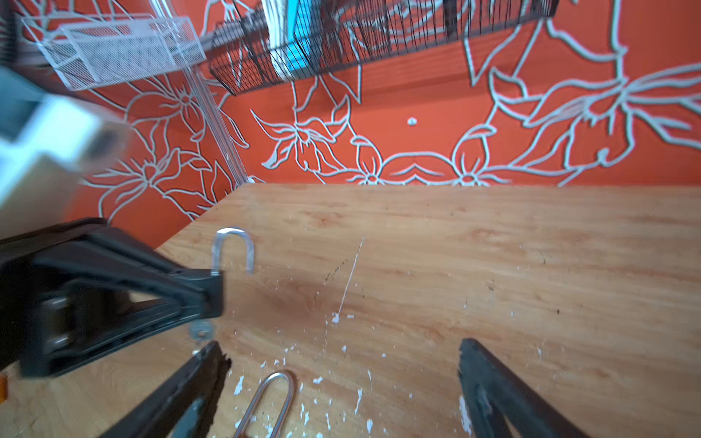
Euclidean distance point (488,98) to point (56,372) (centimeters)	61.1
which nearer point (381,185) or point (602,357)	point (602,357)
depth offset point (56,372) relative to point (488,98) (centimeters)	-32.6
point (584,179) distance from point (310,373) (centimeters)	57.0
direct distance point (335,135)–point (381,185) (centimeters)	17.5
